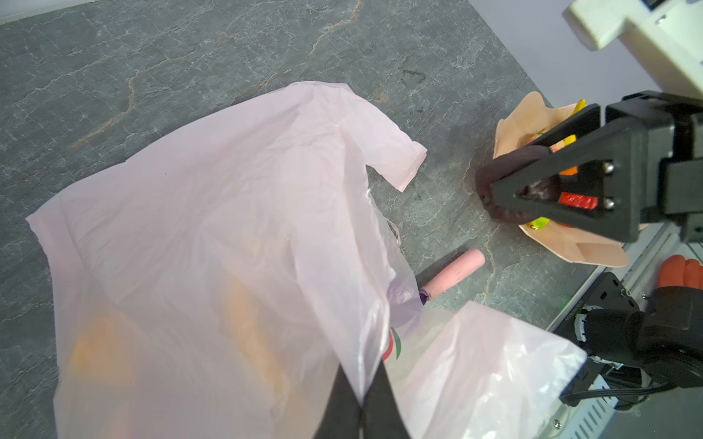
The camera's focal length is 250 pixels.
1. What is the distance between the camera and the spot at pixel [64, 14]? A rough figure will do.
33 centimetres.
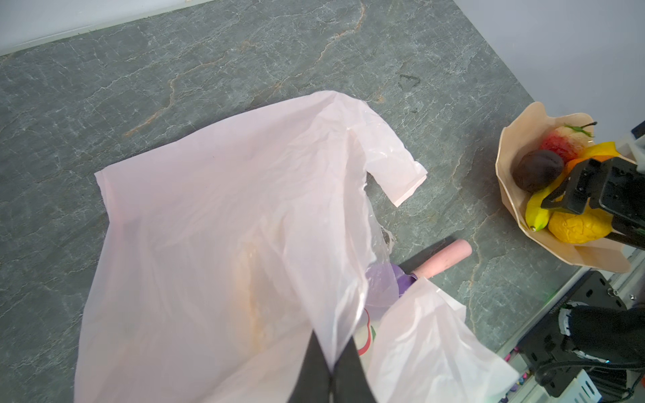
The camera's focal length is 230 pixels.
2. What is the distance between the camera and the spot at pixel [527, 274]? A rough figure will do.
35 centimetres.
